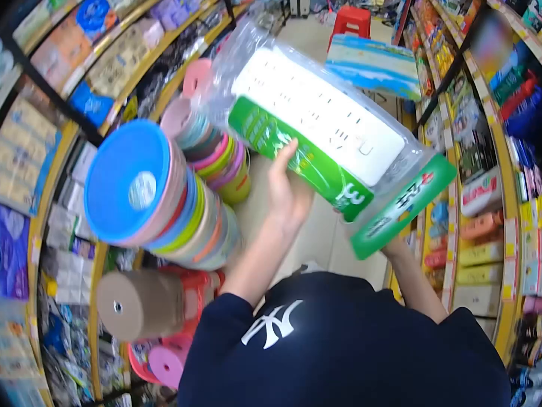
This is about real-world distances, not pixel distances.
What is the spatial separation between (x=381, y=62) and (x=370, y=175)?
136.5cm

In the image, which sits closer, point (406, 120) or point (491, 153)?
point (491, 153)

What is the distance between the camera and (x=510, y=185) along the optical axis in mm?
310

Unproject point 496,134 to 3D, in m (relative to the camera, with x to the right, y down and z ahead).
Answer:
(0.588, -0.195, 0.364)

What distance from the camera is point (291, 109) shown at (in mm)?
263

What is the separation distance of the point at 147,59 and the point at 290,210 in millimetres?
990

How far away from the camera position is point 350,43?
121.0 cm

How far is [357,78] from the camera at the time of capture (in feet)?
3.66

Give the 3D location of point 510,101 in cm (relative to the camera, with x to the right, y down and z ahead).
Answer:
(62.8, -29.2, 30.5)

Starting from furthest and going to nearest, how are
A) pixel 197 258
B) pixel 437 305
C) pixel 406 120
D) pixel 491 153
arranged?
pixel 406 120 → pixel 197 258 → pixel 491 153 → pixel 437 305

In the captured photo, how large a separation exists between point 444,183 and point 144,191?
744 mm

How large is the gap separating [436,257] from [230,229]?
2.922 feet

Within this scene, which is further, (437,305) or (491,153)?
(491,153)

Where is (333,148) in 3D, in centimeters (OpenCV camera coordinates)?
(7.3, -6.5, 25.9)

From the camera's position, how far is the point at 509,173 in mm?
317

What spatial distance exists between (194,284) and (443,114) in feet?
4.50

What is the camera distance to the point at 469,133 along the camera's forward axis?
21.18 inches

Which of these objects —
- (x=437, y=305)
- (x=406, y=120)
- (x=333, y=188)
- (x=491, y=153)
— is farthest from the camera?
(x=406, y=120)

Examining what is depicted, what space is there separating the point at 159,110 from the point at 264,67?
0.94m

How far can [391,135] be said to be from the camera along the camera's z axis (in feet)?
0.77

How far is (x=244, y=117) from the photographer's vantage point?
276mm

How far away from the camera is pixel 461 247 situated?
0.51 meters
